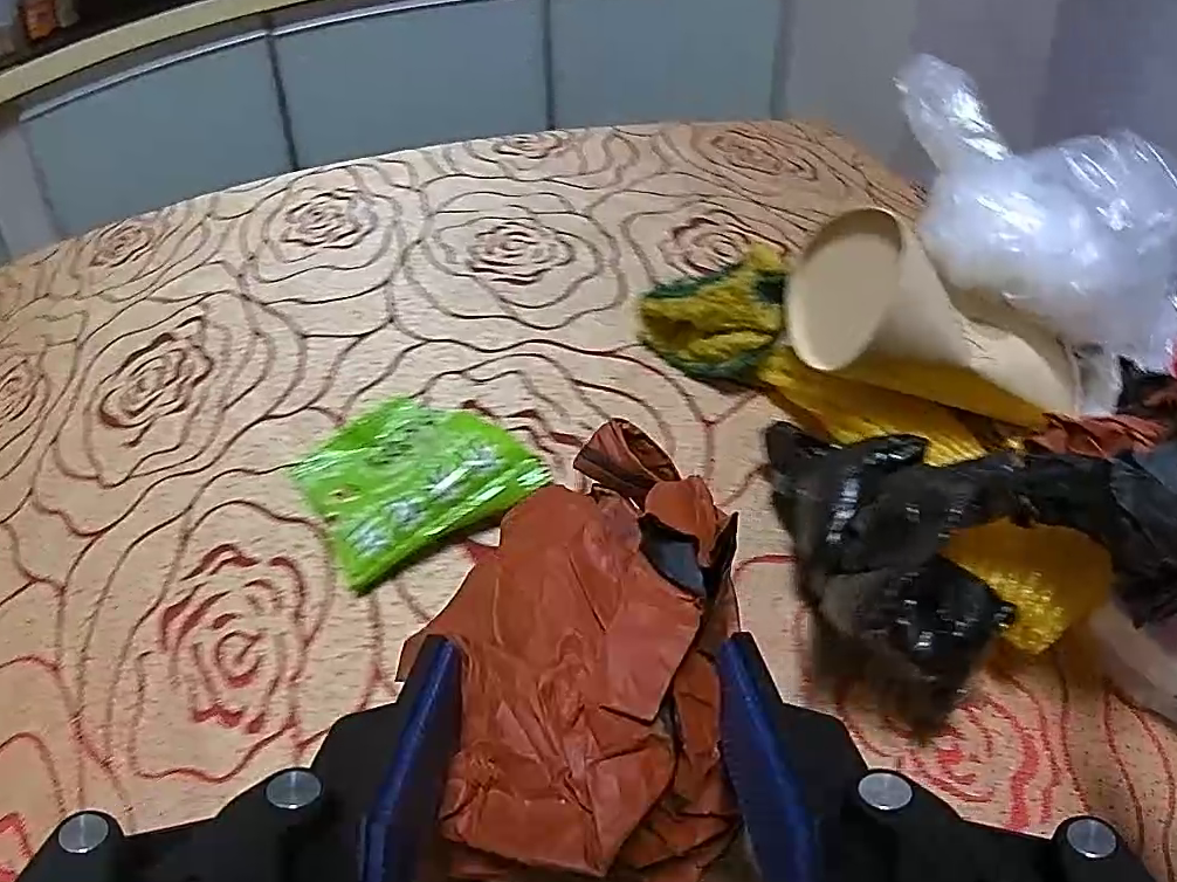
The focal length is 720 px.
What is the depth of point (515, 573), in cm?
12.3
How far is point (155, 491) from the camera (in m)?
0.217
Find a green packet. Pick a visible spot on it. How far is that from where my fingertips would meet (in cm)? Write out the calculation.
Where the fingertips would meet: pixel (579, 667), depth ≈ 13.1 cm
Green packet: pixel (404, 475), depth ≈ 20.0 cm
Forward = object depth - fingertip depth = 20.0 - 13.1 = 6.9 cm
Right of the fingertips ≈ -5.0 cm
Down from the fingertips ≈ -3.6 cm
Straight-line distance = sqrt(forward^2 + right^2 + down^2) = sqrt(6.9^2 + (-5.0)^2 + (-3.6)^2) = 9.3 cm
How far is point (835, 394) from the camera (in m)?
0.215
